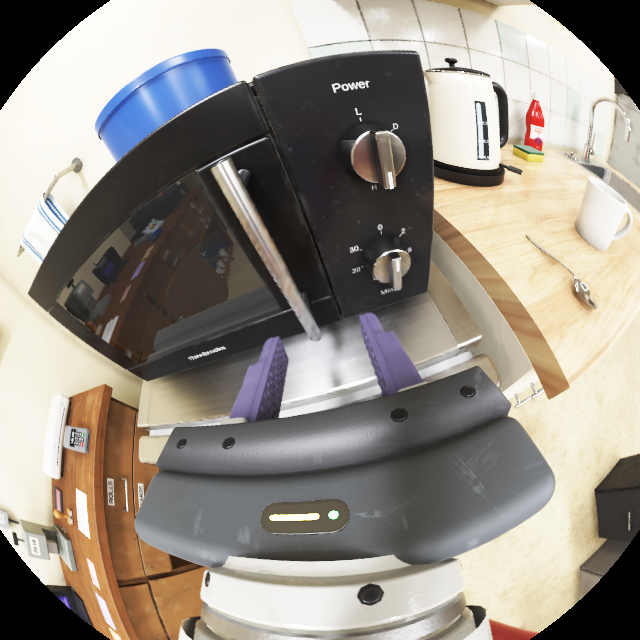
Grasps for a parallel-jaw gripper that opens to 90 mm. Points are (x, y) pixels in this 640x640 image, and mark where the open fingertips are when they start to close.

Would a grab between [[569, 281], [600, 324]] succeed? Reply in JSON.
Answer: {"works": false, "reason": "finger_hits_object"}

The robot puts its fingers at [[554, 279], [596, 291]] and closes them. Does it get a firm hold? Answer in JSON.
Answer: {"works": true}

